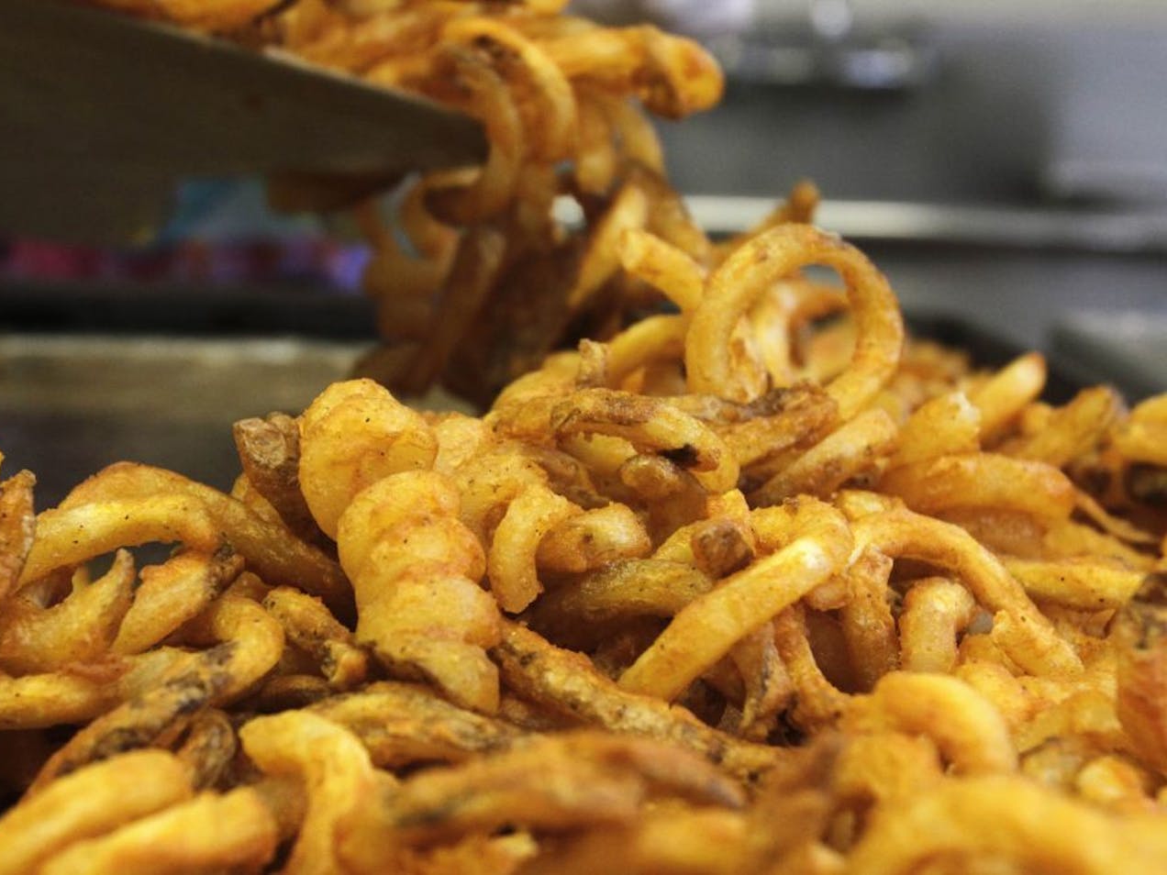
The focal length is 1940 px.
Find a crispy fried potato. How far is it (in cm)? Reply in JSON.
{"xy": [421, 587], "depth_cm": 34.5}
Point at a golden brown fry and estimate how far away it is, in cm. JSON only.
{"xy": [615, 703], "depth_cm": 34.0}
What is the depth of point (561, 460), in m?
0.396
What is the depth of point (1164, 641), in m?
0.320
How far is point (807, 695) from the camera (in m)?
0.352
